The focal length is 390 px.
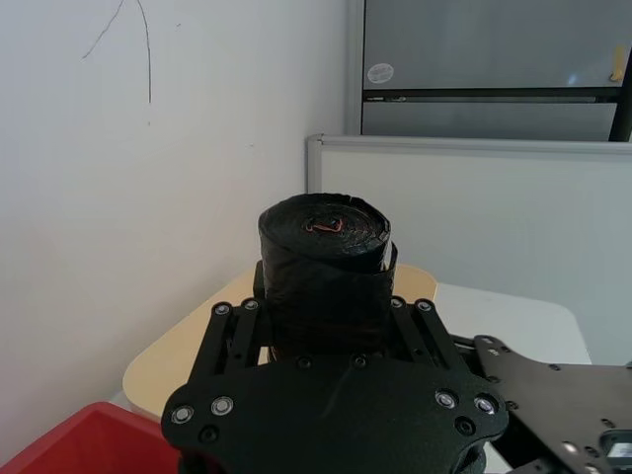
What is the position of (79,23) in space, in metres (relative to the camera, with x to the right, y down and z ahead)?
(-0.216, -0.199, 0.352)

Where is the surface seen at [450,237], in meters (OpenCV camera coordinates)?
(0.276, -0.008, 0.801)

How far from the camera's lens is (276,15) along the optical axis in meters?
0.662

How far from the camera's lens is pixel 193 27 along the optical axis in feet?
1.585

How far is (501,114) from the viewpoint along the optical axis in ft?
3.061

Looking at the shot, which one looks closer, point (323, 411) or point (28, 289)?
point (323, 411)

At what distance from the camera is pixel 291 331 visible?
0.142 metres

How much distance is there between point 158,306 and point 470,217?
593mm

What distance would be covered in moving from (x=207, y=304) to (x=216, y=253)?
0.146 m

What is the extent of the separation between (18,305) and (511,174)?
75.3 cm

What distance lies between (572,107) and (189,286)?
90.8 centimetres

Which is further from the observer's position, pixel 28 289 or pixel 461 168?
pixel 461 168

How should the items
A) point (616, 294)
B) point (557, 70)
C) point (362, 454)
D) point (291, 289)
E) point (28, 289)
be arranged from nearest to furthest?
point (362, 454), point (291, 289), point (28, 289), point (616, 294), point (557, 70)

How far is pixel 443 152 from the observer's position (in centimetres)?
75.1

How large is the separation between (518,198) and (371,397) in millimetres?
735

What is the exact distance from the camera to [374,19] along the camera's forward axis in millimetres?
967

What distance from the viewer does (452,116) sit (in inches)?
38.31

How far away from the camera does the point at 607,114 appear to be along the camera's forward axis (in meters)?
0.858

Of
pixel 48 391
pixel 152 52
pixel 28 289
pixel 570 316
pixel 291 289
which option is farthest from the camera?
pixel 570 316

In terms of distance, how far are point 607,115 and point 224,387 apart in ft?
3.474

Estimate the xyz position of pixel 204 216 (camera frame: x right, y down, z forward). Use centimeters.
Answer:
(-16.1, -3.6, 56.2)

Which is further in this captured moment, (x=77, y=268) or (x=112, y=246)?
(x=112, y=246)

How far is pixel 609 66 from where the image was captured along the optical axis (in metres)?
0.831
